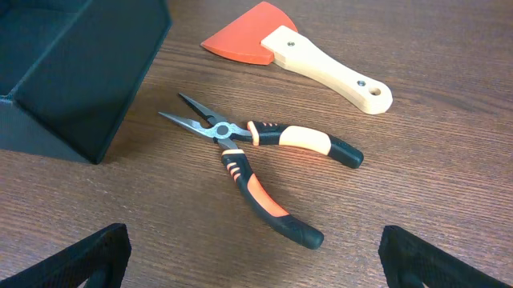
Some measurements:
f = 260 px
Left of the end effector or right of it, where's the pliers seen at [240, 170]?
Should be left.
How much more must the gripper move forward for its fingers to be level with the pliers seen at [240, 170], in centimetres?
8.8 centimetres or so.
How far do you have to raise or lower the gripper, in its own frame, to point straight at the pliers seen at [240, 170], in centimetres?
It's 2.3 centimetres down in the gripper's frame.
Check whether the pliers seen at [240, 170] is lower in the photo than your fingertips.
No.
